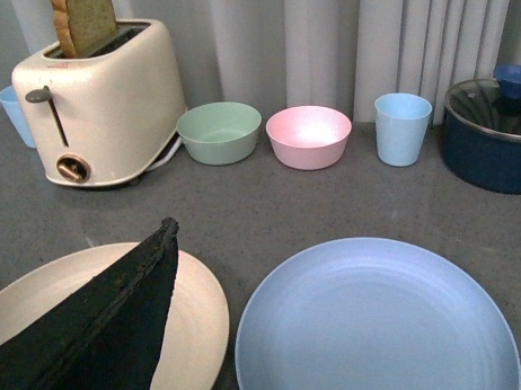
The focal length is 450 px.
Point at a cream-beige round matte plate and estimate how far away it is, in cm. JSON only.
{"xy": [201, 321], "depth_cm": 38.7}
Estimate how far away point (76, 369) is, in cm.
6.5
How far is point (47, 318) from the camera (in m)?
0.069
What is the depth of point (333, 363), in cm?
36.6
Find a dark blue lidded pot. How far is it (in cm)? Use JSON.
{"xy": [510, 139], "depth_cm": 52.3}
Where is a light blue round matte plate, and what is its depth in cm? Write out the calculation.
Position in the image: (378, 325)
Endpoints: (240, 321), (505, 321)
Span in pixels = 505 - 240 = 265 px
Physical span: about 22.3 cm
Distance from the camera = focal length * physical span / span in pixels = 450 * 22.3 / 265 = 37.9 cm
